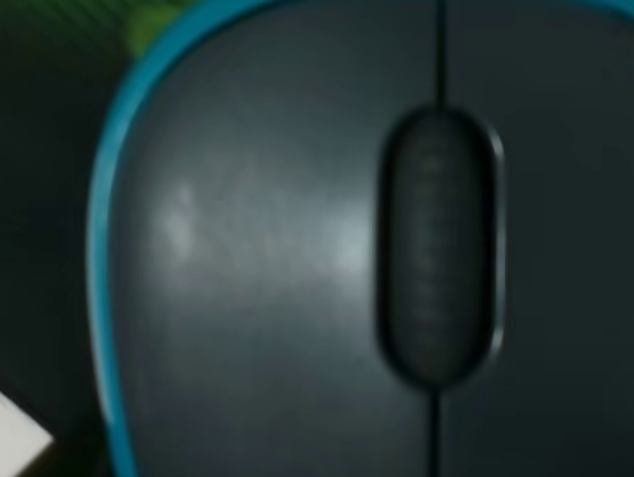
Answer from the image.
Input: what is distance of point [81, 368] to the camera
Output: 26.4 centimetres
Input: What is the distance between the camera and point [47, 287]?
Output: 25.7 centimetres
Input: So how far is point [4, 212] from point [47, 287]?
Output: 2.0 centimetres
Input: Depth estimate for point [65, 112], please.
Output: 23.8 centimetres
Input: What's the z-distance of point [65, 216] from the camera?
Output: 24.9 centimetres
